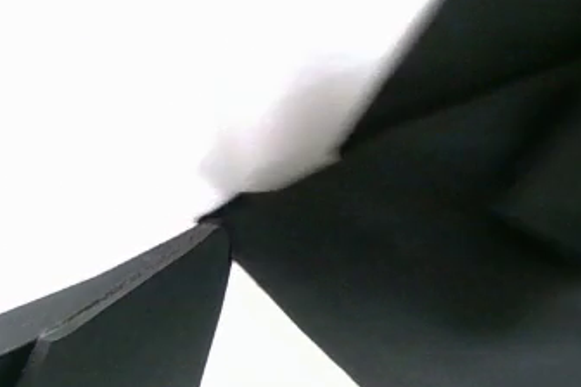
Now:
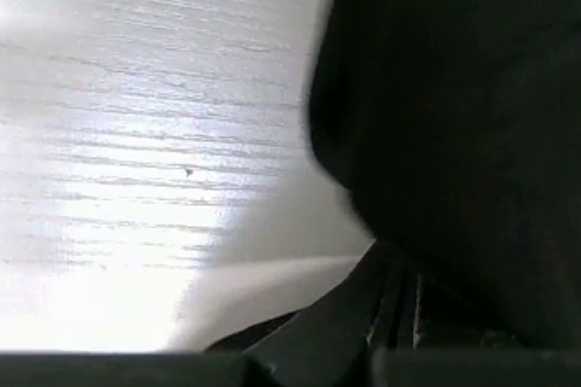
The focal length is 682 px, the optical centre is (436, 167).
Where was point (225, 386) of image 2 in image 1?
on the gripper
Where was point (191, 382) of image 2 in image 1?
on the gripper
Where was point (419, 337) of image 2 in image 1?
on the gripper
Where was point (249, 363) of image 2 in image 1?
on the gripper
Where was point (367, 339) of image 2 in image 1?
on the gripper
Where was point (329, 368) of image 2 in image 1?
on the gripper
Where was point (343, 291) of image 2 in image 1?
on the gripper
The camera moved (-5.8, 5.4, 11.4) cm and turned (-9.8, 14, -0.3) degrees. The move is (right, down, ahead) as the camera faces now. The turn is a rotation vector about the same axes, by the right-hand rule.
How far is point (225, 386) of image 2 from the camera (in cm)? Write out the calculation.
In image 1: it moves with the camera, so can't triangulate
Depth ≈ 3.6 cm
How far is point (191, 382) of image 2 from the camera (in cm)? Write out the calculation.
In image 1: it moves with the camera, so can't triangulate
Depth ≈ 3.4 cm
